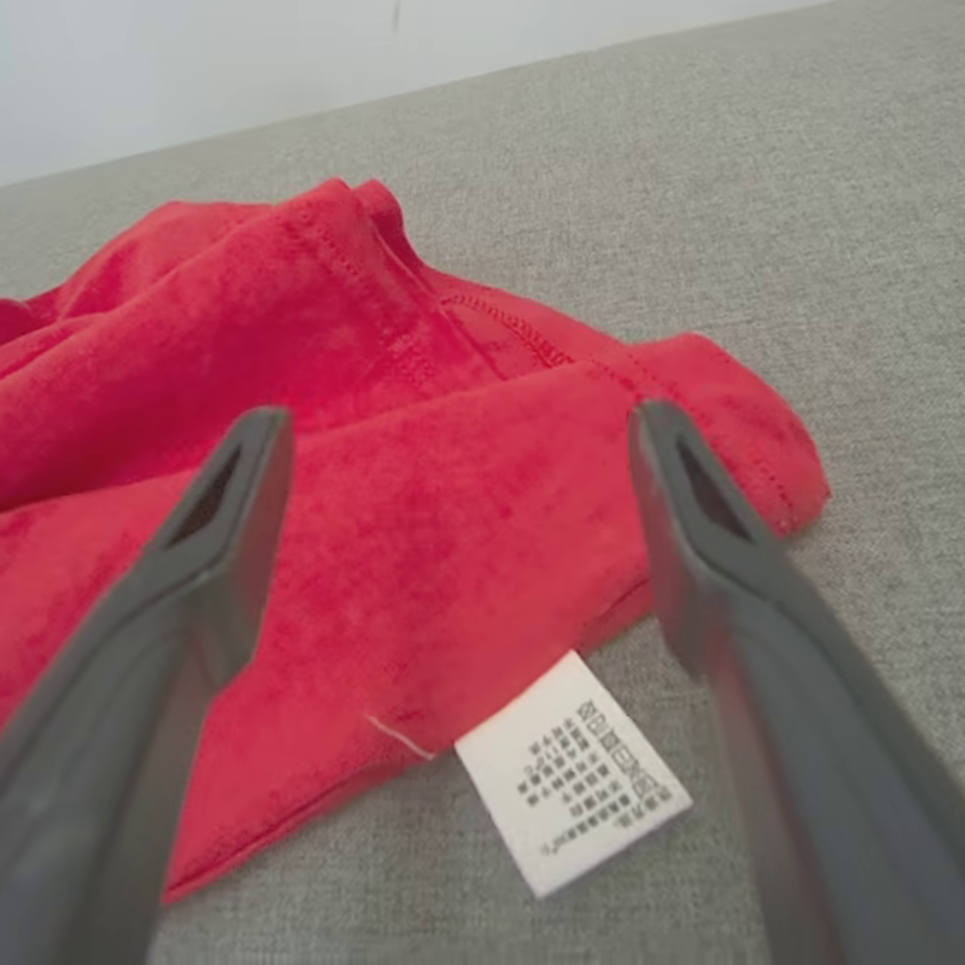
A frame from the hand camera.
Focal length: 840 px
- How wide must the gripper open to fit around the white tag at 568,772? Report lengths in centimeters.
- Somewhere near 2.7 cm.
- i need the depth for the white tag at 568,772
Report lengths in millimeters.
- Estimated at 136 mm.
